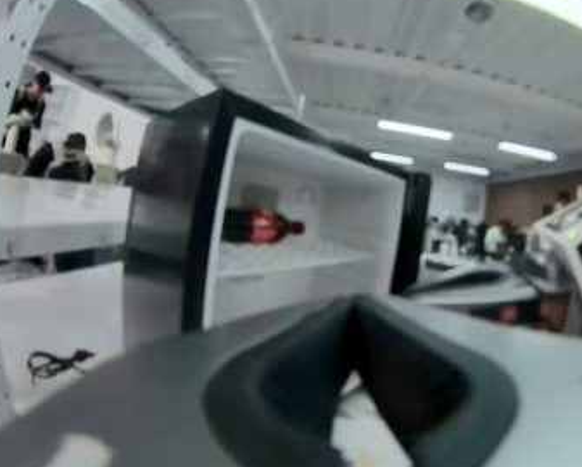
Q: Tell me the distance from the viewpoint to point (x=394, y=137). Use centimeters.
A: Roughly 429.3 cm from the viewpoint.
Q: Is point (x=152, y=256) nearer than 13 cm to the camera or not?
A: No
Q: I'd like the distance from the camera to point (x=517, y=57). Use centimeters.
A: It's about 152.2 cm away.
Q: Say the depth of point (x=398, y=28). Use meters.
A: Its depth is about 1.754 m.
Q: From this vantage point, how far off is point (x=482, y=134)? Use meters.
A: Estimated at 3.363 m.
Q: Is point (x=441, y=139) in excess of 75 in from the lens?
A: Yes
